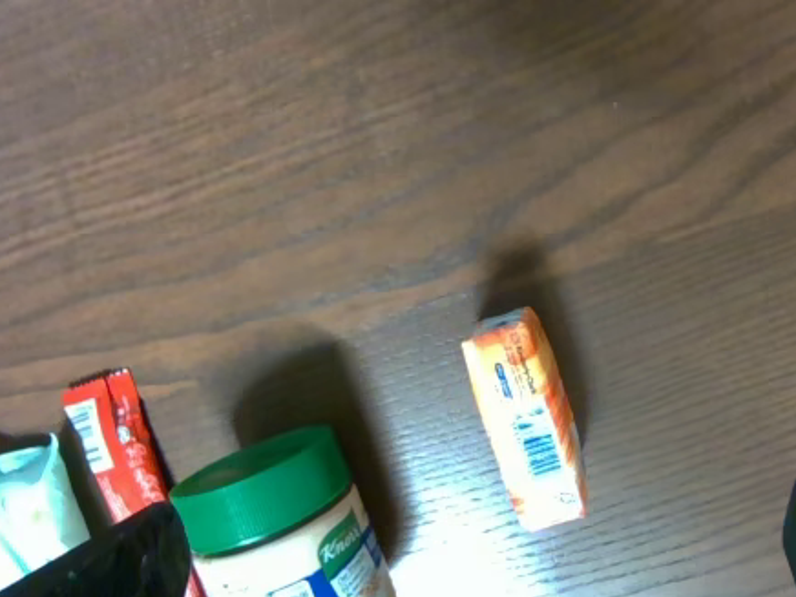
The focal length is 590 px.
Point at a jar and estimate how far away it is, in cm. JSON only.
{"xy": [287, 557], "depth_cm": 20.9}
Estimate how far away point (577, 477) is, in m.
0.21
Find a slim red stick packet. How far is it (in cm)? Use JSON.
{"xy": [101, 400], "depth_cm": 26.9}
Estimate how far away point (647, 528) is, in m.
0.27
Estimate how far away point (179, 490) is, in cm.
22.8
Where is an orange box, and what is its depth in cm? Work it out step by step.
Position in the image: (519, 389)
Edges: (488, 432), (568, 407)
Span in pixels = √((568 - 488)² + (432 - 407)²) = 84 px
Actual span ≈ 3.0 cm
Distance = focal length · actual span / span in pixels = 590 · 3.0 / 84 = 21.1 cm
